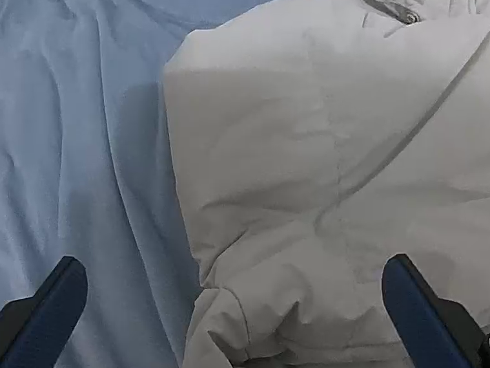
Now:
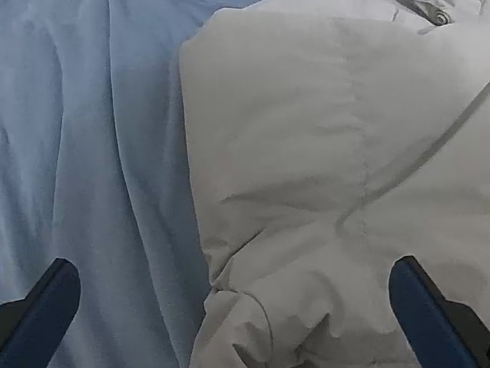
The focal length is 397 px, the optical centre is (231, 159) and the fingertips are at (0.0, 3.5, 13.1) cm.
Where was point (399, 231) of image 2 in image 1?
[375, 227]
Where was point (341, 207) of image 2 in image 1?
[318, 206]
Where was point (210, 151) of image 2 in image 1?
[192, 162]
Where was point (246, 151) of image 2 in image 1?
[224, 160]
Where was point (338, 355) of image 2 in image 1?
[313, 341]
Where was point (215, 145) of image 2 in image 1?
[197, 156]
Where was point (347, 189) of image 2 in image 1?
[322, 189]
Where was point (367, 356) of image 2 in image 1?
[339, 341]
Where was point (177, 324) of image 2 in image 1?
[172, 323]
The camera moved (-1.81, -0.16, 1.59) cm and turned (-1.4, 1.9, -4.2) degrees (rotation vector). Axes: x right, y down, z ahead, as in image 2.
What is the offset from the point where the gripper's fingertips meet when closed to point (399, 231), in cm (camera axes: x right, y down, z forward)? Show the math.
Match in image 1: (375, 227)
Lens distortion: too large to triangulate
Depth by eye ≈ 16.9 cm
Right of the camera ≈ 7.7 cm
Down from the camera ≈ 3.3 cm
Offset = (right, down, depth) - fingertips = (7.7, 3.3, 16.9) - (0.0, 3.5, 13.1) = (7.7, -0.2, 3.8) cm
Would the fingertips close on that exact spot? no
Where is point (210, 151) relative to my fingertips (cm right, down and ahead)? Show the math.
Match in image 1: (192, 162)
Lens distortion: small
With the camera's turn undone = (192, 162) rotated by (1.4, -1.9, 4.2) degrees = (179, 149)
Parallax in x = 179 - 210 = -31 px
Pixels from centre = 179 - 231 = -52 px
Depth = (focal length × move right - pixels from centre × move ahead) / parallax = (397 × (-1.81) - (-52) × 1.59) / (-31) = (-718.57 - (-82.68)) / (-31) = -635.89 / (-31) = 20.5 cm
Right of the camera = (x - centre x) × depth / focal length = (210 - 231) × 20.5 / 397 = -1.1 cm
Down from the camera = (y - centre y) × depth / focal length = (151 - 159) × 20.5 / 397 = -0.4 cm
Offset = (right, down, depth) - fingertips = (-1.1, -0.4, 20.5) - (0.0, 3.5, 13.1) = (-1.1, -3.9, 7.4) cm
Would the fingertips close on that exact spot? no
